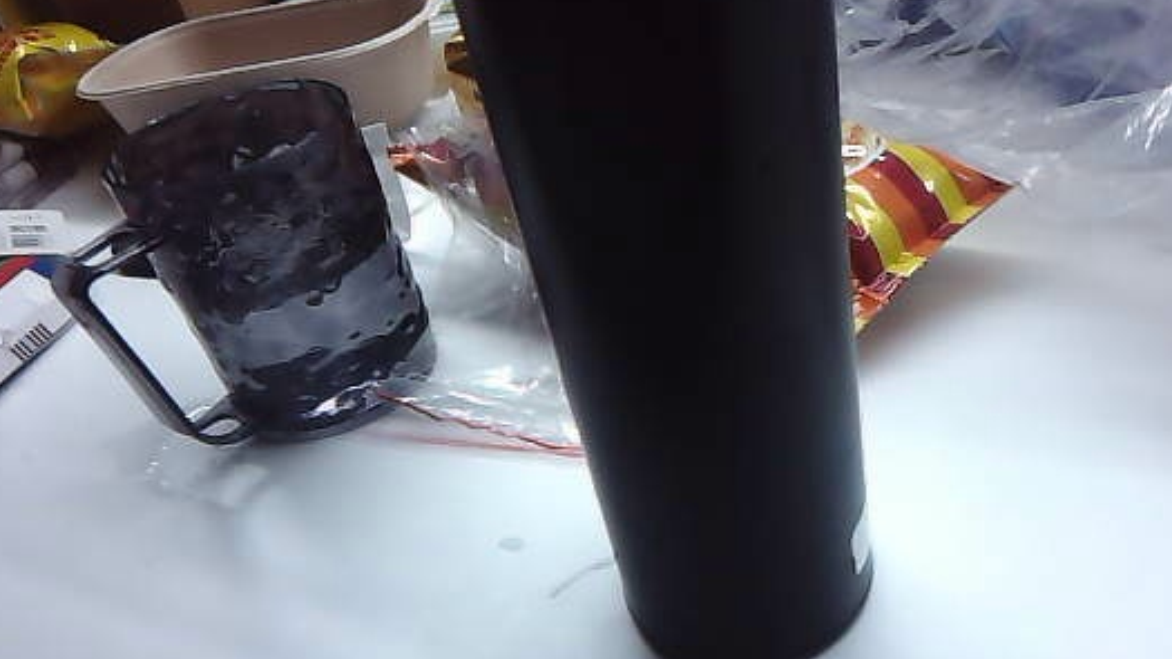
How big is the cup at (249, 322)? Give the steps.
True span: about 11.2 cm
Endpoints: (174, 115), (291, 439)
Span in pixels = sqrt((291 - 174)^2 + (439 - 115)^2) = 344 px
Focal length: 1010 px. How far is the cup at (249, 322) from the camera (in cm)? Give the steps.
Depth = focal length * true span / span in pixels = 1010 * 11.2 / 344 = 32.9 cm
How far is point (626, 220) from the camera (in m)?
0.17
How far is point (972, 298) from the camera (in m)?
0.35
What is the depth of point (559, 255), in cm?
18.2
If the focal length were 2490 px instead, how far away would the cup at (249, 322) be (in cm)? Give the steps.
Depth = focal length * true span / span in pixels = 2490 * 11.2 / 344 = 81.1 cm
